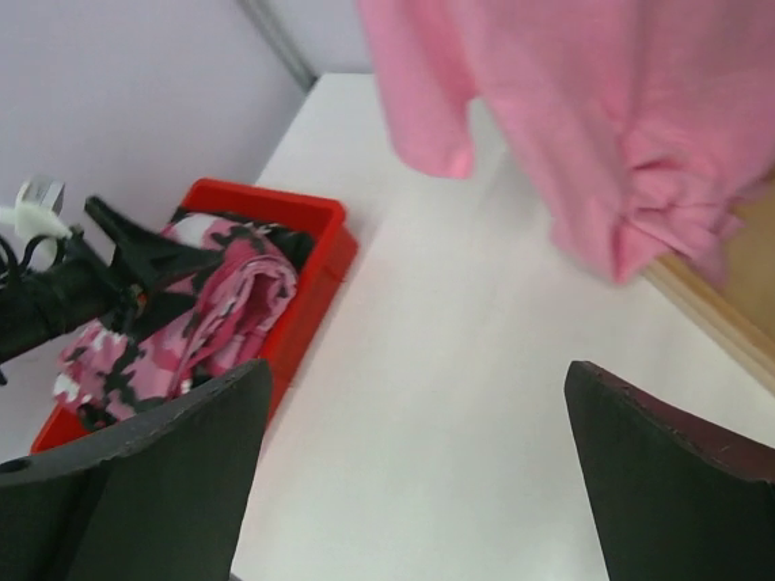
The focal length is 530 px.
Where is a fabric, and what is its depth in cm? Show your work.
Pixel: (113, 373)
Endpoints: (109, 414), (266, 225)
Size in pixels = √((266 − 109)² + (414 − 225)²) = 246 px
Real size ≈ 28.5 cm
Distance from the camera = focal length × real size / size in pixels = 530 × 28.5 / 246 = 61.4 cm
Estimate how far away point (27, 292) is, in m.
0.429
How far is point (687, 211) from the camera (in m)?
0.489
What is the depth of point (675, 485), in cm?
8.7
